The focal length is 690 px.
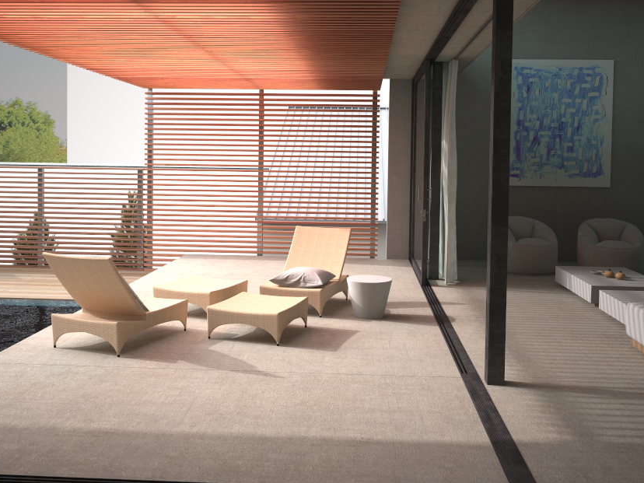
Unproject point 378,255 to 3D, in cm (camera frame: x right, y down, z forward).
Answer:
(119, 29, 1460)

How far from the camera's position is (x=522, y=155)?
1108 centimetres

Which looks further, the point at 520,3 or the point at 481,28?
the point at 481,28

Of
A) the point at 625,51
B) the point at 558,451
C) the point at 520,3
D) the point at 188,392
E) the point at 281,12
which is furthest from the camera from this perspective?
the point at 625,51

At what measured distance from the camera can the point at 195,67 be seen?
8.57 meters

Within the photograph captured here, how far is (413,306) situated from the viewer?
7.81m

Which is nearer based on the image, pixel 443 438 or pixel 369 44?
pixel 443 438

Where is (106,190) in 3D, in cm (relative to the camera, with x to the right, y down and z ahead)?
(-596, -140, 1897)

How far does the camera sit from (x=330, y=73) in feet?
29.6

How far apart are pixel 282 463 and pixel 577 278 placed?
5541 mm

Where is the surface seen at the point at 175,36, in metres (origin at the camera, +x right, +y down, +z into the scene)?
(-1.40, -1.95, 6.43)

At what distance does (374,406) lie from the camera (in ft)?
15.3

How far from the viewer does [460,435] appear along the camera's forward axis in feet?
13.8

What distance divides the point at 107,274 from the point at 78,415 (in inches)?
57.2

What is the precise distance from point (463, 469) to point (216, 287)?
4.05m

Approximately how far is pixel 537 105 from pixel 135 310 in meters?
7.69

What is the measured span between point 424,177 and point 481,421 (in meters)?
4.77

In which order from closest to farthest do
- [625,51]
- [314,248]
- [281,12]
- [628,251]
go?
[281,12], [314,248], [628,251], [625,51]

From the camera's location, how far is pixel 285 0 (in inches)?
191

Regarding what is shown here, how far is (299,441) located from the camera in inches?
161

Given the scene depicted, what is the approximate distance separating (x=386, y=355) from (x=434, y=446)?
182 cm

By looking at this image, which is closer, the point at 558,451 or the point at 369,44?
the point at 558,451

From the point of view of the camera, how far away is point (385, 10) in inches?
202
